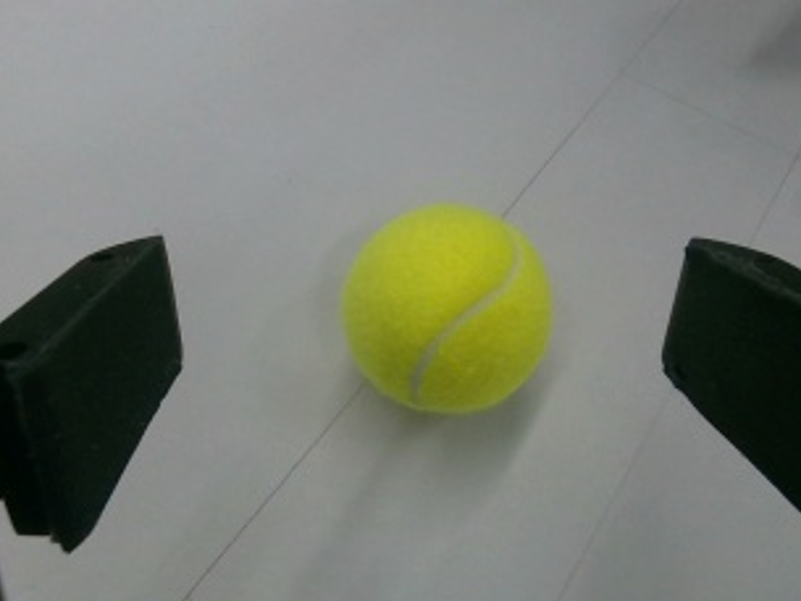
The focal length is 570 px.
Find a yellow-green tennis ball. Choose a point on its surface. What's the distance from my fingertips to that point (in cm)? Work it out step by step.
Where the fingertips would meet: at (411, 290), depth ≈ 10.8 cm
Yellow-green tennis ball: at (445, 290), depth ≈ 15.6 cm
Ahead = object depth - fingertip depth = 15.6 - 10.8 = 4.8 cm
Right of the fingertips ≈ 1.1 cm
Down from the fingertips ≈ -0.2 cm
Straight-line distance = sqrt(ahead^2 + right^2 + down^2) = sqrt(4.8^2 + 1.1^2 + (-0.2)^2) = 4.9 cm
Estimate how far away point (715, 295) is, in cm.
8.4
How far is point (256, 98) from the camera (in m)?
0.276
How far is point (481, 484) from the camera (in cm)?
19.2
